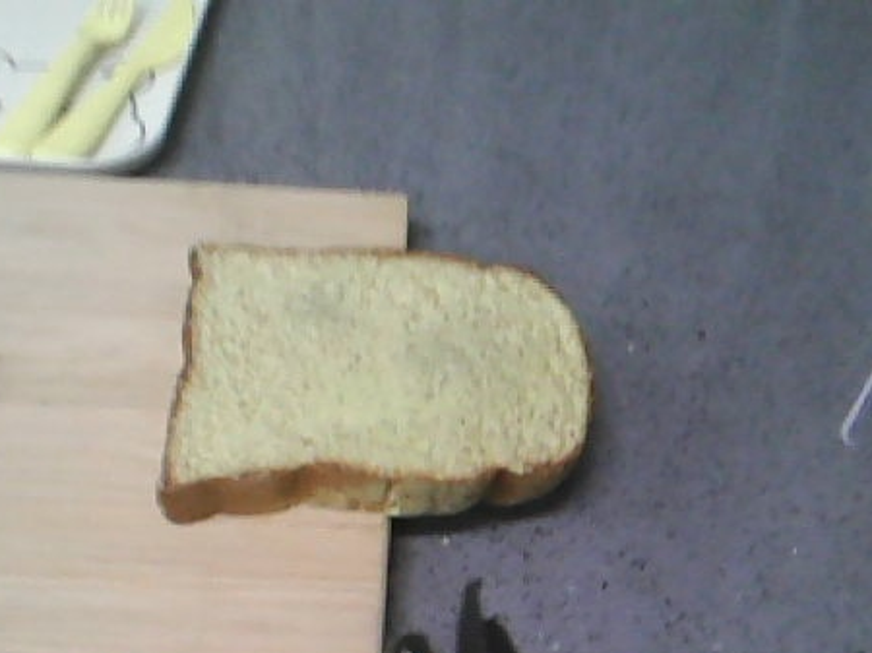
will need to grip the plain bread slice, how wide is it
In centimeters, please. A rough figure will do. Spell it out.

Fourteen centimetres.

